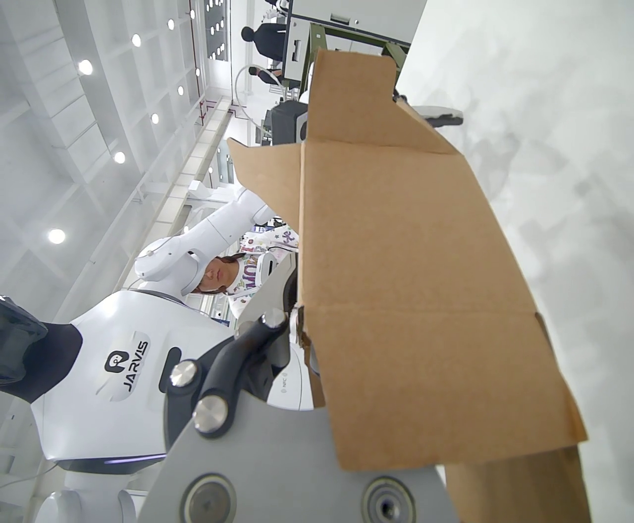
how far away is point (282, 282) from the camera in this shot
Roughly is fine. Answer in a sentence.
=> It's about 102 mm away.
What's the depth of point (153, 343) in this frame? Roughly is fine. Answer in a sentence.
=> Its depth is about 366 mm.
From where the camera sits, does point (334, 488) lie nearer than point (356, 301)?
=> yes
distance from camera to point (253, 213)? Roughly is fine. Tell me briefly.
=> Roughly 544 mm from the viewpoint.
